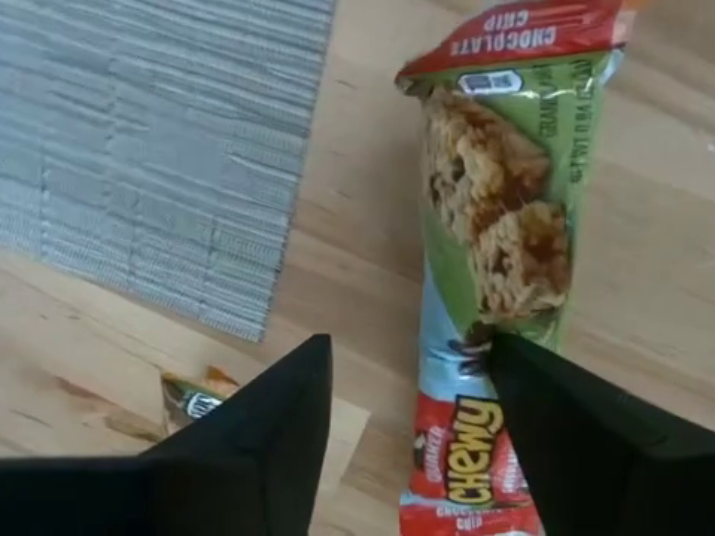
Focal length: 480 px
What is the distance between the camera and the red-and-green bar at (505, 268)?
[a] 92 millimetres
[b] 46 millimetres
[a] 92 millimetres

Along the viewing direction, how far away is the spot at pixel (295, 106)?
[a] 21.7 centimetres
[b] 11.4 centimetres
[b] 11.4 centimetres

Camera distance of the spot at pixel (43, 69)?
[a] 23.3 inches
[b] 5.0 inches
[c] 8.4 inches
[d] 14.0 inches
[b] 5.0 inches

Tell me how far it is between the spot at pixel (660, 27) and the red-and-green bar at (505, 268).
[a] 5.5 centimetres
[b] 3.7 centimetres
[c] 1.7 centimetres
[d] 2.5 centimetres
[a] 5.5 centimetres

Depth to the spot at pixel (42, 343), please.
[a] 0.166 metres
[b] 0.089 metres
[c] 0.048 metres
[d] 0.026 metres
[a] 0.166 metres

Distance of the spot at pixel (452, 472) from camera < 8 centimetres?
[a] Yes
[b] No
[b] No

